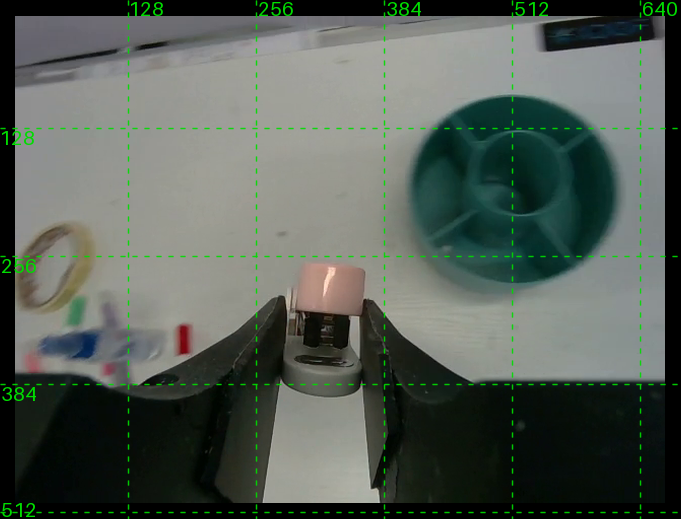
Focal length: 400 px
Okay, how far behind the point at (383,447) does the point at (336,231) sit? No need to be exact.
Depth difference is 13in.
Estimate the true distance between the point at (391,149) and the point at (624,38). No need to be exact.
Just about 10in.
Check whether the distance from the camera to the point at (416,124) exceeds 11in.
yes
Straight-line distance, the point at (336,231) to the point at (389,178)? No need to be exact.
I get 3in.
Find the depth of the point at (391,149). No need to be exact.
Looks like 16in.
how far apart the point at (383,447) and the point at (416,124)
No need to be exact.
Roughly 15in in a straight line.
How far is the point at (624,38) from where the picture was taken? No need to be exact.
I'd say 16in.
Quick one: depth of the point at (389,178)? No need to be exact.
Maybe 16in.
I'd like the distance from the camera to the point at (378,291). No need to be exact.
15in.
